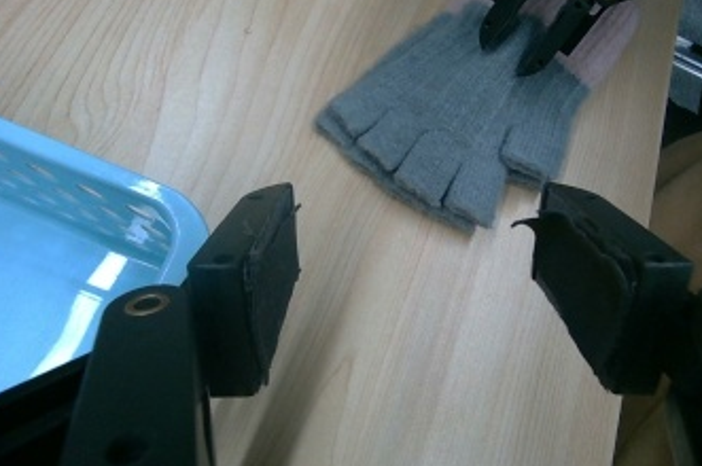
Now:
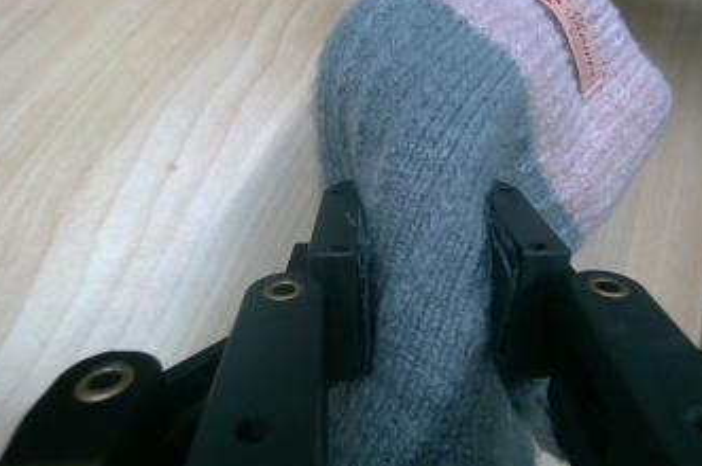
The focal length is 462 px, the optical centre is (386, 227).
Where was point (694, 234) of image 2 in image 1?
[655, 78]
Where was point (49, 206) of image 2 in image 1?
[157, 62]
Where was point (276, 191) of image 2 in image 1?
[334, 49]
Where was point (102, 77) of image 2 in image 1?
out of view
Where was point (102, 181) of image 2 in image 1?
[194, 42]
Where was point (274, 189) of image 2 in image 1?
[332, 47]
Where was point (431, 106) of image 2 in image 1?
out of view
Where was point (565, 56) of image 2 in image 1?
out of view
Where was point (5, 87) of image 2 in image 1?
out of view
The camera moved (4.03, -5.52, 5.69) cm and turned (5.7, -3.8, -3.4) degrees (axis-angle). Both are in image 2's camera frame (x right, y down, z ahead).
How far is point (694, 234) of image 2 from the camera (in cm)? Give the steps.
In image 1: (655, 78)
Lens distortion: small
With the camera's turn undone = (655, 78) rotated by (-5.7, 3.8, 3.4) degrees = (697, 139)
Shift in y = 139 - 234 = -95 px
Pixels from centre = 139 - 227 = -88 px
Depth = (focal length × move down - pixels from centre × move ahead) / shift = (462 × (-5.52) - (-88) × 5.69) / (-95) = (-2550.24 - (-500.72)) / (-95) = -2049.52 / (-95) = 21.6 cm
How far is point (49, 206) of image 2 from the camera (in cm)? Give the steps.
In image 1: (157, 62)
Lens distortion: small
With the camera's turn undone = (157, 62) rotated by (-5.7, 3.8, 3.4) degrees = (208, 105)
Shift in x = 208 - 49 = 159 px
Pixels from centre = 208 - 386 = -178 px
Depth = (focal length × move right - pixels from centre × move ahead) / shift = (462 × 4.03 - (-178) × 5.69) / 159 = (1861.86 - (-1012.82)) / 159 = 2874.68 / 159 = 18.1 cm
